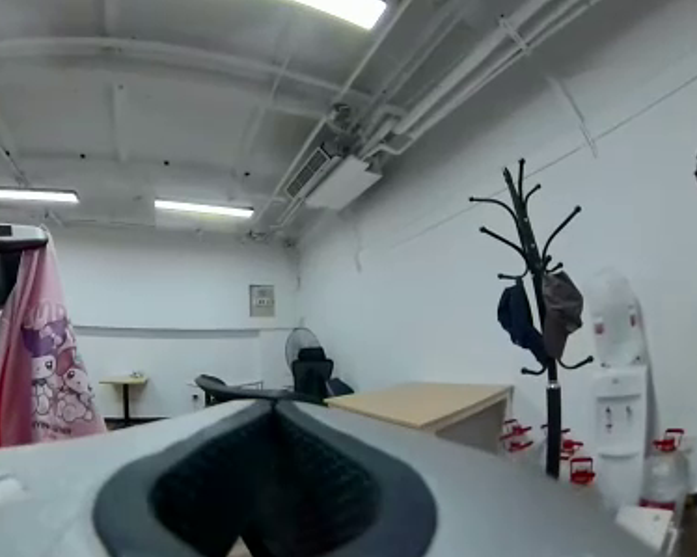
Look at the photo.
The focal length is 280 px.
Judging by eye, pixel x=123, y=94 is 1.8 m from the camera.
The depth of pixel x=218, y=84 is 2.0 m.
Measured point to point, pixel x=146, y=349 and pixel x=218, y=84 are 3.9 m apart.
Out of pixel x=88, y=43 and pixel x=157, y=345, the one further from the camera is pixel x=157, y=345.
For pixel x=215, y=261 versus pixel x=146, y=349, the deeper object is pixel x=215, y=261.
As the crow flies, pixel x=215, y=261 to pixel x=157, y=345 is 1.7 m.
In this image, the depth of pixel x=129, y=347 is roughly 3.4 m.
Measured point to point, pixel x=88, y=43 and pixel x=123, y=94 are 0.7 m apart.
